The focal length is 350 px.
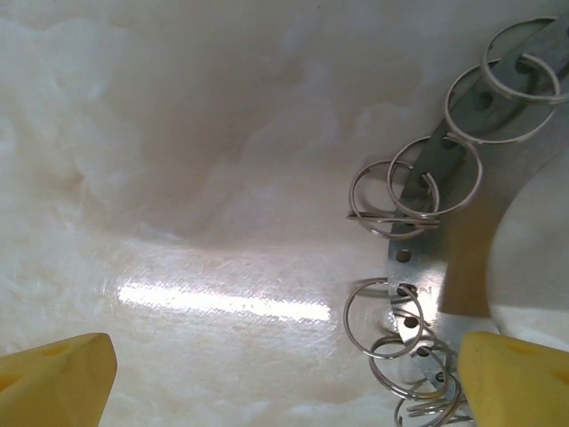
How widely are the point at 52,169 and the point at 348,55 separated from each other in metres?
0.10

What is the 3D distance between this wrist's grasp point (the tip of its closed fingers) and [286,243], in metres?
0.03

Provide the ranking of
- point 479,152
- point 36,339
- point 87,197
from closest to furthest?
point 479,152 < point 87,197 < point 36,339

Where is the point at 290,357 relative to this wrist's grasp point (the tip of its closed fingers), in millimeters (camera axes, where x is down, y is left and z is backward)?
(14, -1, -30)

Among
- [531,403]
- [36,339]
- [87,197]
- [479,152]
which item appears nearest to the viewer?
[531,403]

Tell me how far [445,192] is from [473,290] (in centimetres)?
3.2

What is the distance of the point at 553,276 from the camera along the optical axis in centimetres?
9.8

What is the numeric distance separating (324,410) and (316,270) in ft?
0.19

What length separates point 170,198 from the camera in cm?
11.1

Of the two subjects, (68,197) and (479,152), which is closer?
(479,152)

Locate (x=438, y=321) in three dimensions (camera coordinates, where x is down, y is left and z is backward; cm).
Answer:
(3.3, -4.8, -10.9)

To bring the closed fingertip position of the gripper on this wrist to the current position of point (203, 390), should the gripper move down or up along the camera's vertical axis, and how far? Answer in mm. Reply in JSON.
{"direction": "down", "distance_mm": 32}

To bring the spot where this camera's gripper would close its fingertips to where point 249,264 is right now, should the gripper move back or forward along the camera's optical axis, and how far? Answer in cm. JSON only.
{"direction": "forward", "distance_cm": 2.0}

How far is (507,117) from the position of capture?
8.7 cm

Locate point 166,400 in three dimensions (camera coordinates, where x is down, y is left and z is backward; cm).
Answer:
(7.4, 4.8, -14.1)

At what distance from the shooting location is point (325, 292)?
11.2 centimetres

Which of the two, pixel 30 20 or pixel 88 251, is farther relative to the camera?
pixel 88 251

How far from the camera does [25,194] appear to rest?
12.0 cm

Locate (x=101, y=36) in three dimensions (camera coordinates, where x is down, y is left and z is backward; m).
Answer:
(-0.051, 0.052, -0.098)

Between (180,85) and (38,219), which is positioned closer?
(180,85)

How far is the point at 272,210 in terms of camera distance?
4.18 inches

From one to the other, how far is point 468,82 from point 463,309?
65mm

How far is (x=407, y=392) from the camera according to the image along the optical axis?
0.392 feet

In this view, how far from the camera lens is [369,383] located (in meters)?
0.12

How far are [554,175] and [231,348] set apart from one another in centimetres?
11.3

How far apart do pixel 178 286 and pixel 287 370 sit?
0.162 ft

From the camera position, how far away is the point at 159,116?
0.337 feet
